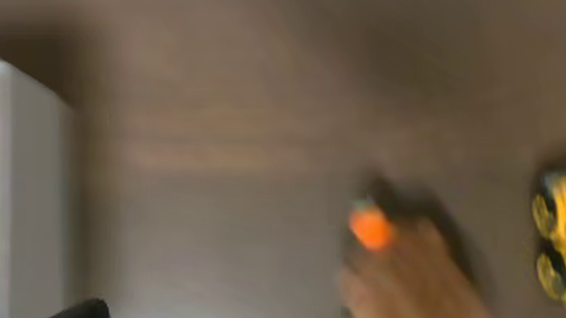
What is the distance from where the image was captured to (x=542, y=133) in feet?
1.249

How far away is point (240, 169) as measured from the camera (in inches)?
14.86

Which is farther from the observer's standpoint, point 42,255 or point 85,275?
point 85,275

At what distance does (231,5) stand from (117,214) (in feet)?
0.552

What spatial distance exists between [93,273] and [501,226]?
0.285m

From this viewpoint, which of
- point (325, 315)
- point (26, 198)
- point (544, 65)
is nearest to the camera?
point (26, 198)

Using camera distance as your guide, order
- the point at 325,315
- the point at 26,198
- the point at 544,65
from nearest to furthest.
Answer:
the point at 26,198 < the point at 325,315 < the point at 544,65

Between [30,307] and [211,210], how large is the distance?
0.393 ft

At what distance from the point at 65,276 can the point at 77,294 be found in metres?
0.020

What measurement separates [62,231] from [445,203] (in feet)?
0.843

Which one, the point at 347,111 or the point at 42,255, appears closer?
the point at 42,255

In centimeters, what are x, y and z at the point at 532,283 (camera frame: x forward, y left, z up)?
(36.4, -18.3, -9.1)

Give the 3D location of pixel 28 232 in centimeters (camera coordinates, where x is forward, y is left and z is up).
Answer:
(30.9, 13.6, -4.0)

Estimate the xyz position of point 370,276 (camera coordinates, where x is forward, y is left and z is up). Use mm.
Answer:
(315, -54, -71)

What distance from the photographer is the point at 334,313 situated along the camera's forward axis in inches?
14.26

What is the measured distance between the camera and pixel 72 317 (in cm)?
9.3

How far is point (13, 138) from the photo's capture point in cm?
30.3

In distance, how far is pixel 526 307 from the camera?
0.361 meters

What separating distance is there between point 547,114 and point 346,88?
158 millimetres

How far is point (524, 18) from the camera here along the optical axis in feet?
1.296

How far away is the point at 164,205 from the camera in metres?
0.374

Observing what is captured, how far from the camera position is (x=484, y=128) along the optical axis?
0.381m

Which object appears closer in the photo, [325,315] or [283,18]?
[325,315]
